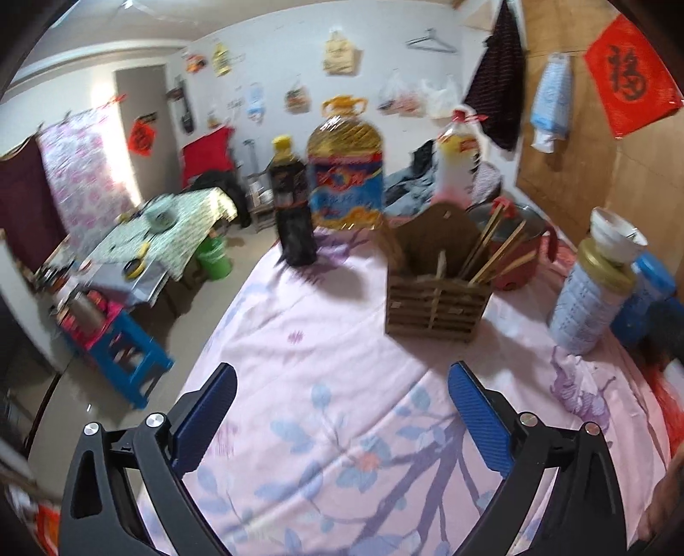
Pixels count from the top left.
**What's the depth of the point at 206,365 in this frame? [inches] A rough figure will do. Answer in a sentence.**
The camera is separated from the point at 206,365 by 14 inches.

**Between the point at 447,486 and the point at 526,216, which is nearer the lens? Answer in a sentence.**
The point at 526,216 and the point at 447,486 differ in depth, and the closer of them is the point at 447,486.

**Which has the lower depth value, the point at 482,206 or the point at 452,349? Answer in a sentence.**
Between the point at 452,349 and the point at 482,206, the nearer to the camera turns out to be the point at 452,349.

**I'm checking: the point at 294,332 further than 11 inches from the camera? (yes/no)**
yes

